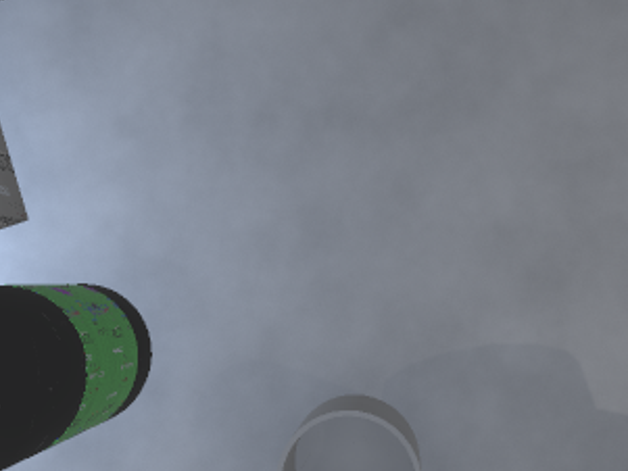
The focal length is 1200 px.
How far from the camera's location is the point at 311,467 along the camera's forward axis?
747mm

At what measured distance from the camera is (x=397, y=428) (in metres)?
0.666

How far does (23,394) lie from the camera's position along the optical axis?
52.1 cm

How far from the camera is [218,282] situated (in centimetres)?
76.0

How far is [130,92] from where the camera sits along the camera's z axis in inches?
30.24
